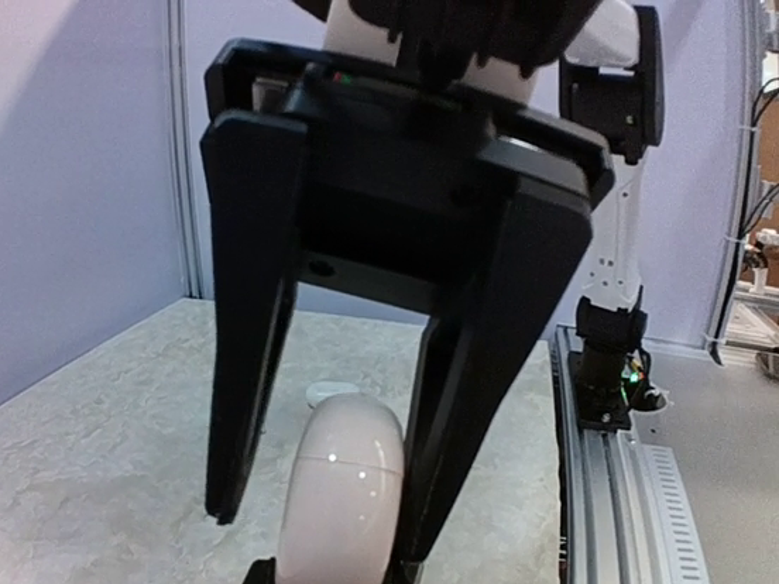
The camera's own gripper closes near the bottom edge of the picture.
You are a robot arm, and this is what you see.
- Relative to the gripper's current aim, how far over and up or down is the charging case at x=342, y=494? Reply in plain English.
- Go 0.003 metres to the right and 0.030 metres up.
